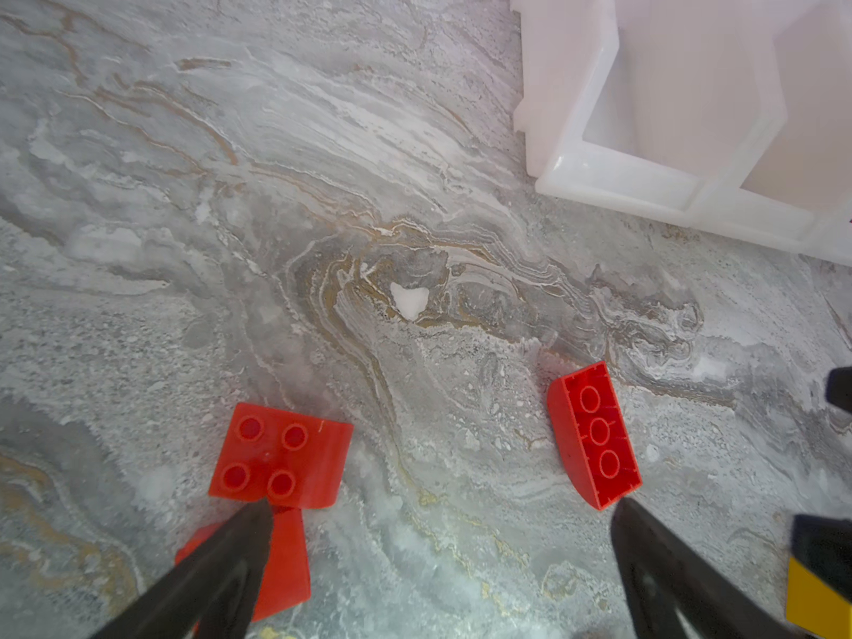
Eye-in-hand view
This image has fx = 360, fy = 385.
Would it be a mistake to say the red lego at pixel 287,571 is farther from the camera than the yellow lego at pixel 819,611?
yes
Were this image turned on its side counterclockwise, would the small red square plastic brick at pixel 589,427 be shown below or above the yellow lego at pixel 819,611?
below
To bring the red lego at pixel 287,571 within the gripper's grasp, should the gripper travel toward the camera image's left side?
yes
Suppose I rotate this shot 90° clockwise to make it portrait. Will the yellow lego at pixel 819,611 sit lower or higher in the frame than the red lego at pixel 287,571?
lower
Pulled directly away from the camera, would the yellow lego at pixel 819,611 lead the way ahead of the red lego at pixel 287,571?
yes
Suppose the planner mirrors the frame horizontally. Which side, right or left, holds the small red square plastic brick at pixel 589,427?
left
